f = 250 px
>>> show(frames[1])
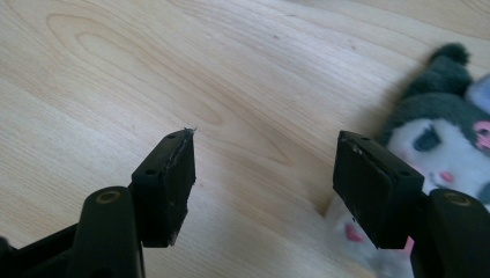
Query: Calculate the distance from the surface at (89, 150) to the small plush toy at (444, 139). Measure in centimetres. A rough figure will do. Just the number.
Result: 19
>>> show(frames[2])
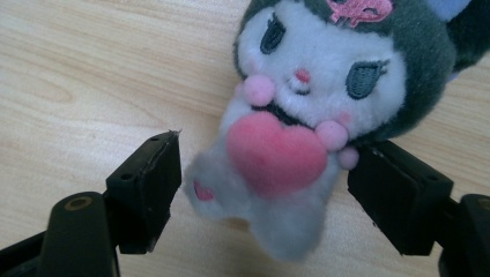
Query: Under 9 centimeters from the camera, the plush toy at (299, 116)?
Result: Yes.
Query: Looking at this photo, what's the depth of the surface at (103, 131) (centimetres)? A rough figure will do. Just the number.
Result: 13
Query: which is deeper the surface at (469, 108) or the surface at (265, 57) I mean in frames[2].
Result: surface at (469, 108)
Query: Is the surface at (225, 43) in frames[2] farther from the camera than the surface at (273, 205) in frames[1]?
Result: No.
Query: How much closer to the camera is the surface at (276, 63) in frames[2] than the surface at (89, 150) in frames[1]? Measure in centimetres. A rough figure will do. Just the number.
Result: 9
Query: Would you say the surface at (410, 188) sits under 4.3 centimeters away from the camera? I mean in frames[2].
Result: No.
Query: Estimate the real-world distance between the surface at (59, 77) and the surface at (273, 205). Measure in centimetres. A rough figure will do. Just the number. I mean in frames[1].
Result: 15
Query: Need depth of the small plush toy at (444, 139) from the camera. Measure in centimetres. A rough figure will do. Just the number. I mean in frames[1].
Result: 11
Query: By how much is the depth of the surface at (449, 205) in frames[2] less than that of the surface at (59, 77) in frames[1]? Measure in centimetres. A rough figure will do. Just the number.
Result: 9
